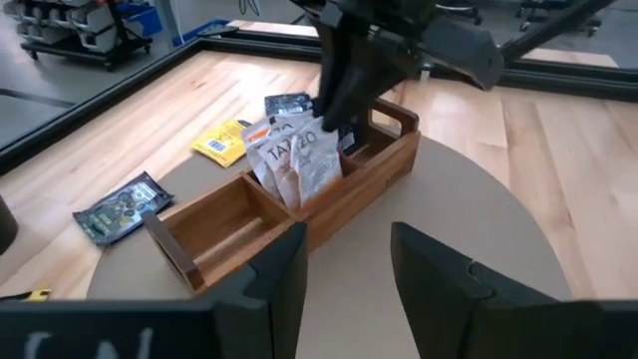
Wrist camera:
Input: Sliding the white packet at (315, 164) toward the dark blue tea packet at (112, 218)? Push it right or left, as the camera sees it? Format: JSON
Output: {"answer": "left"}
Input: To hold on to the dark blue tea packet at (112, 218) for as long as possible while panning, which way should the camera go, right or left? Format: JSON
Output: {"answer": "left"}
